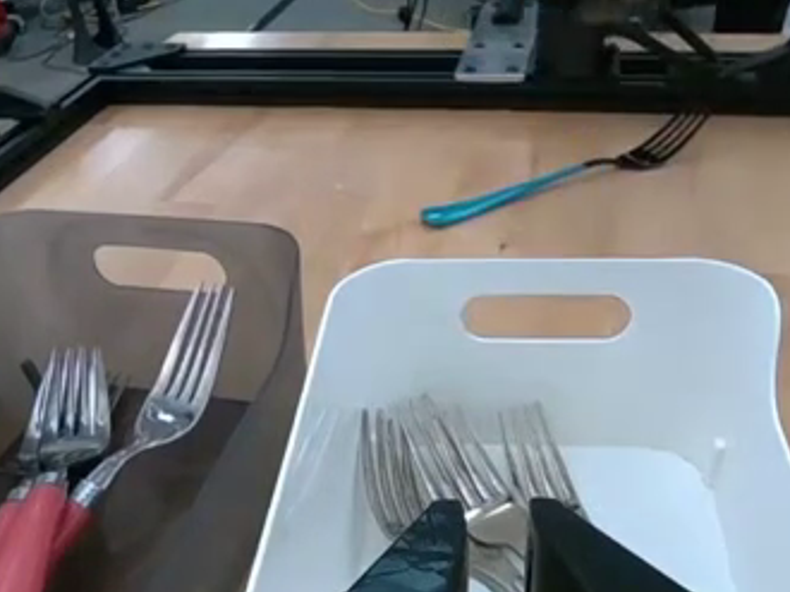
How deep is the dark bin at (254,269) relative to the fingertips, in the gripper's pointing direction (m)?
Roughly 0.191 m.
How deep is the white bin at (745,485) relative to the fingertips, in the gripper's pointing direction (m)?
Roughly 0.135 m.
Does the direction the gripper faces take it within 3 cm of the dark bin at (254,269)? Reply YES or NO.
NO
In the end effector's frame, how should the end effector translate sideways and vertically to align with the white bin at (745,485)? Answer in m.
Move 0.098 m right and 0.054 m down.
